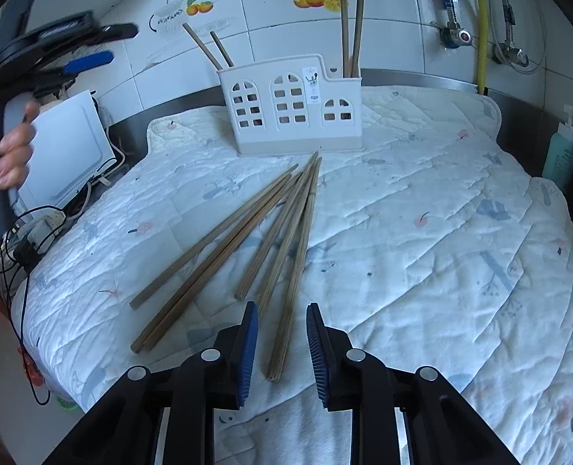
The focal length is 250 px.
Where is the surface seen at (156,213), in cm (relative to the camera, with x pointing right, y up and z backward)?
(-16.0, 2.5, -27.3)

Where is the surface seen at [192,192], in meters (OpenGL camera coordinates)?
(-0.121, 0.053, -0.297)

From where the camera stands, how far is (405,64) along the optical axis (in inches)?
13.36

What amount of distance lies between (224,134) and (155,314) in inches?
16.56

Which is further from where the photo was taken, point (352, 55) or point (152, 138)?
point (152, 138)

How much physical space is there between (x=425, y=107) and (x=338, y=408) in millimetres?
471

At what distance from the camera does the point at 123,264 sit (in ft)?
0.686

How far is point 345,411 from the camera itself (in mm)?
94

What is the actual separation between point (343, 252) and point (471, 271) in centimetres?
10.3

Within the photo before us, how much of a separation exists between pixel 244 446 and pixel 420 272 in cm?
15.4

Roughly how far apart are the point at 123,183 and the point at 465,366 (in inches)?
21.86

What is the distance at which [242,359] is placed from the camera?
0.074 m

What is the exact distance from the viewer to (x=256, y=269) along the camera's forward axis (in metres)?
0.178

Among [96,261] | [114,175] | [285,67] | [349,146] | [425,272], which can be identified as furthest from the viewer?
[114,175]

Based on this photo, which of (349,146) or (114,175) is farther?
(114,175)

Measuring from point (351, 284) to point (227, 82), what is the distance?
1.002ft

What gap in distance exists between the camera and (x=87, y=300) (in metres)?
0.175

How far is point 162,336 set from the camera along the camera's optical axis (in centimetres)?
14.3

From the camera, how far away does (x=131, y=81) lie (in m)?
0.455

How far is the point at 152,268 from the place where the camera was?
19.8 cm

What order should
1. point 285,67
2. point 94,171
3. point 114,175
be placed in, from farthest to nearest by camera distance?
point 114,175
point 94,171
point 285,67

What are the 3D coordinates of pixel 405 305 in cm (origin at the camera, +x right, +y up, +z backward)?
(7.5, -4.5, -13.6)
